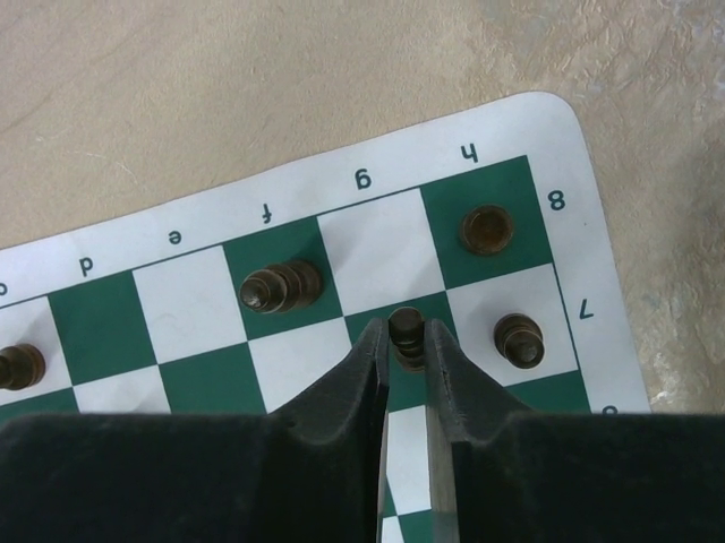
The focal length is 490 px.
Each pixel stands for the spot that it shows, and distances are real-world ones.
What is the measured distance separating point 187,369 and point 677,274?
17.5 centimetres

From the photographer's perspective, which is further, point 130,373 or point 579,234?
point 130,373

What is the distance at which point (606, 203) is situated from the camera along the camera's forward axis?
0.156 meters

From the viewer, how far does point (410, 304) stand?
17.0 centimetres

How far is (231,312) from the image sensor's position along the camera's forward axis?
0.184 metres

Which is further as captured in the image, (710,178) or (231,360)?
(231,360)

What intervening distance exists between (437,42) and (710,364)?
0.464ft

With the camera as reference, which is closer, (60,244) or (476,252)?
(476,252)

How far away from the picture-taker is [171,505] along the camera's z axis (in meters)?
0.032

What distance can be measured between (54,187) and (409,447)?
0.165 m

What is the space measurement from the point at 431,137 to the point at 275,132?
5.5 cm

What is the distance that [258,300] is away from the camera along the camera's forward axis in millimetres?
139

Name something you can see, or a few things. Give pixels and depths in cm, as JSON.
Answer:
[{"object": "dark pawn", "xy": [407, 322], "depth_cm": 14.3}]

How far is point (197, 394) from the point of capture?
0.188 metres

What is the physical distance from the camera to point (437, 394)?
0.090 m

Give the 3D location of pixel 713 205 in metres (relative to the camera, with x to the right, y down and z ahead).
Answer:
(0.114, -0.022, 0.148)

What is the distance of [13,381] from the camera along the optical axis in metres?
0.191

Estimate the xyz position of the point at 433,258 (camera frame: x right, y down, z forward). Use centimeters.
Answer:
(2.5, -0.4, 16.7)
